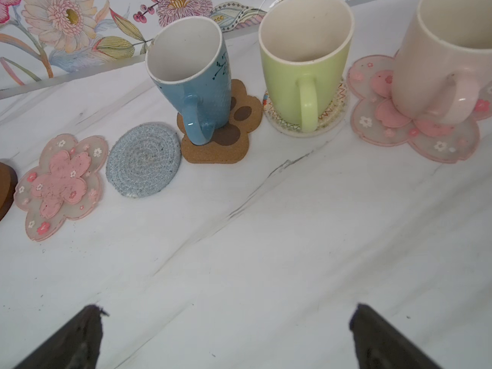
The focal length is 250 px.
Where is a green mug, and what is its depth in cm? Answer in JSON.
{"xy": [307, 27], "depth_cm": 26.1}
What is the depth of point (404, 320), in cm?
22.0
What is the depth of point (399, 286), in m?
0.230
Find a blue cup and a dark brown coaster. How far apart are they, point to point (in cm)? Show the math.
Blue cup: pixel (186, 60), depth: about 29.0 cm
Dark brown coaster: pixel (227, 149), depth: about 31.9 cm
Offset in the image plane: about 10.3 cm
Depth offset = 31.9 - 29.0 = 2.9 cm
Distance = sqrt(offset in the image plane^2 + depth offset^2) = sqrt(10.3^2 + 2.9^2) = 10.7 cm
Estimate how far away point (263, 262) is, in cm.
26.5
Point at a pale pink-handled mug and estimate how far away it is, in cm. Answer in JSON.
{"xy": [480, 16], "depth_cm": 22.4}
